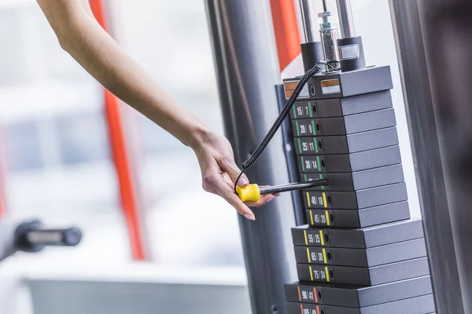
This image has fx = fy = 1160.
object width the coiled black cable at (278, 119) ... 1.0 centimeters.
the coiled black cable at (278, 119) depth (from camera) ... 175.6 centimeters.
